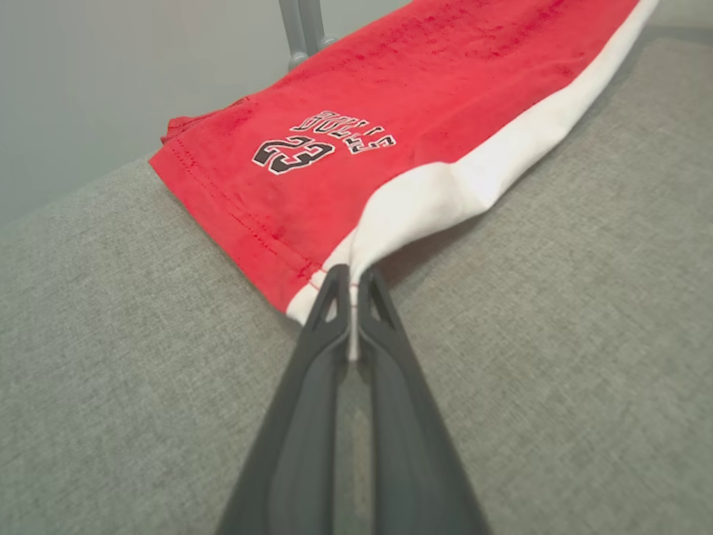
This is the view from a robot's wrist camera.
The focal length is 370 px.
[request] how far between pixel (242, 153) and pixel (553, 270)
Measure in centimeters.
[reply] 13.6 centimeters.
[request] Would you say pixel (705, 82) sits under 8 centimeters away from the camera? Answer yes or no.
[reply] No.
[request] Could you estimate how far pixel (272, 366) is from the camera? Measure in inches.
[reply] 4.5 inches.
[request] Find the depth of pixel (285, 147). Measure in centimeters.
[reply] 16.1 centimeters.
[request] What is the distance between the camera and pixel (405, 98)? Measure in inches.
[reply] 7.1 inches.
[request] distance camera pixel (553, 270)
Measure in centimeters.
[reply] 12.6 centimeters.
